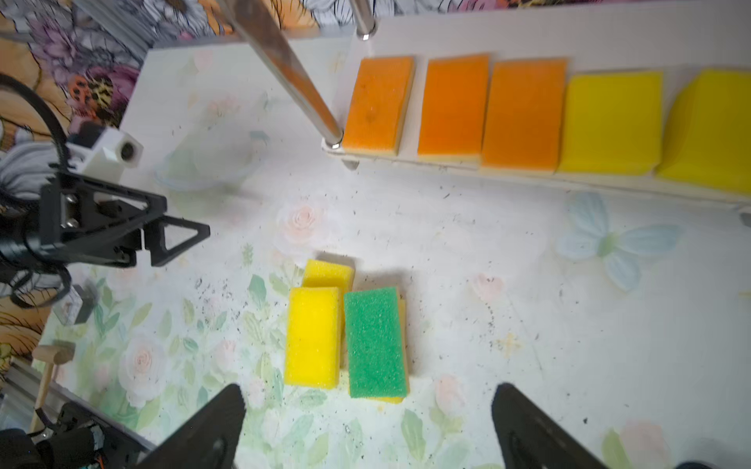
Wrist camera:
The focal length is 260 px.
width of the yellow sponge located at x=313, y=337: 0.074 meters
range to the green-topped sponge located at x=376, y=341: 0.315 meters
